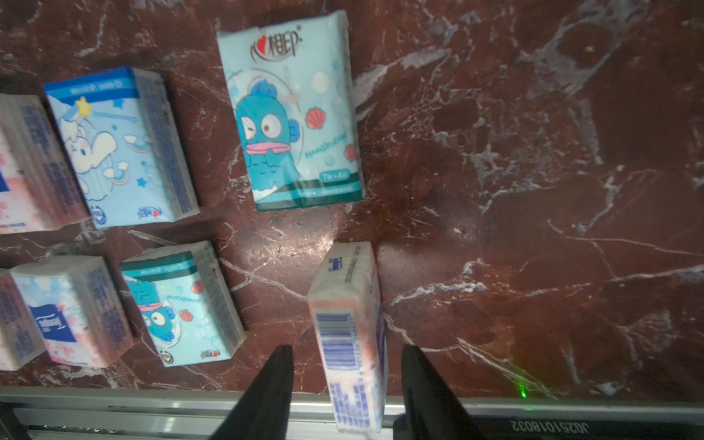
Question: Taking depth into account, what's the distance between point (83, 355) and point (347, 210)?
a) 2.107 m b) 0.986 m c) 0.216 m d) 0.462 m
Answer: c) 0.216 m

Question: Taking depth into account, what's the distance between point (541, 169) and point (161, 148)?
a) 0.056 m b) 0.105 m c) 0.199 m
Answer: c) 0.199 m

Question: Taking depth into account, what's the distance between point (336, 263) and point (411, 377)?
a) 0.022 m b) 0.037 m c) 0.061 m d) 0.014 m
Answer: c) 0.061 m

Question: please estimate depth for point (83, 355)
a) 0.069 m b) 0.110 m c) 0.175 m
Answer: c) 0.175 m

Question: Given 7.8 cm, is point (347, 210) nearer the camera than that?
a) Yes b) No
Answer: b) No

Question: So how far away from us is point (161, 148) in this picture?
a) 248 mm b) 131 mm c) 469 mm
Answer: b) 131 mm

